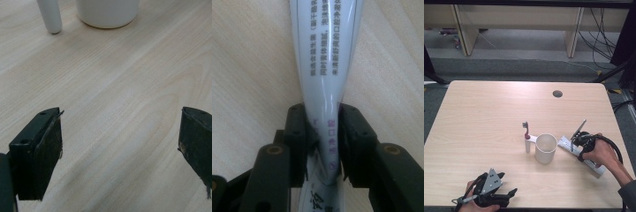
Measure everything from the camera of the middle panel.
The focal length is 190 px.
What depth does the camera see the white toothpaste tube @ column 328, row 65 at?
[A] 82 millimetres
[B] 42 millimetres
[A] 82 millimetres
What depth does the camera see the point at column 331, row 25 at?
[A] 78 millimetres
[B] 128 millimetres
[A] 78 millimetres
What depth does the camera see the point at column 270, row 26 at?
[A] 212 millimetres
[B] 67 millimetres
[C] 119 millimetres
[C] 119 millimetres
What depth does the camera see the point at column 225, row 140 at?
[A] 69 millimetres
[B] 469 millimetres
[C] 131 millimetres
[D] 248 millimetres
[C] 131 millimetres
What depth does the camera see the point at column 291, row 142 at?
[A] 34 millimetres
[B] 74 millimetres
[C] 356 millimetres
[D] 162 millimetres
[B] 74 millimetres
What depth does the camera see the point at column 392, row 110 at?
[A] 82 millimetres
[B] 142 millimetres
[B] 142 millimetres
